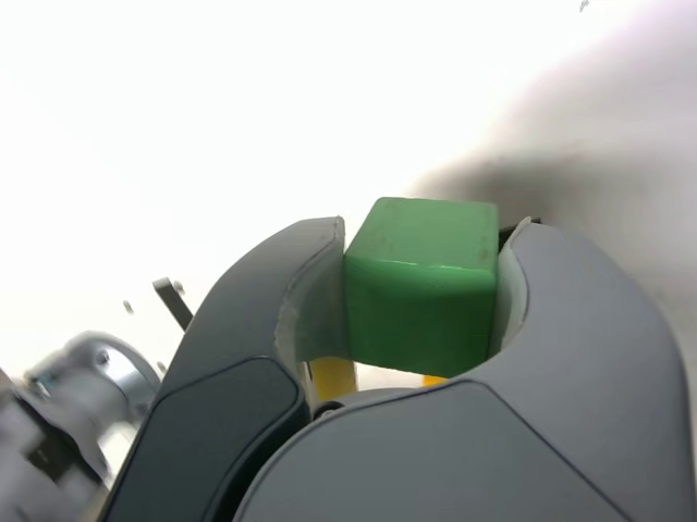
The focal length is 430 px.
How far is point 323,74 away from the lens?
235 millimetres

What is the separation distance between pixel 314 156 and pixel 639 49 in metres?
0.170

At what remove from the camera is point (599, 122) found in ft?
0.686

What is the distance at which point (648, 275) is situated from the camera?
23.6cm

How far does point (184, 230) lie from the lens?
0.311 metres

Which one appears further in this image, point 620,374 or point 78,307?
point 78,307

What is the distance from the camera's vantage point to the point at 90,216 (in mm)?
331

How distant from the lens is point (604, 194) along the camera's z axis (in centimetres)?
22.4

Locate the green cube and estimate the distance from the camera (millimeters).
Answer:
[423,285], 107 millimeters

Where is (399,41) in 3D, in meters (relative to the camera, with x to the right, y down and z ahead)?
(0.028, -0.113, 0.217)

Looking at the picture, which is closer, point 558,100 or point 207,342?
point 207,342

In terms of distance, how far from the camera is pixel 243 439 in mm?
62

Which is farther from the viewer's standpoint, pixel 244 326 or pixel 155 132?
pixel 155 132

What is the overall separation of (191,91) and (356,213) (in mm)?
127

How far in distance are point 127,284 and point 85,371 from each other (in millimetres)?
98

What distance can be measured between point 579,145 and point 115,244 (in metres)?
0.329

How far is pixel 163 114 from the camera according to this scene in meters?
0.273

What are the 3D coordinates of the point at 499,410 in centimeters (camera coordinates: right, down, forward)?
(2.1, 2.0, 5.8)
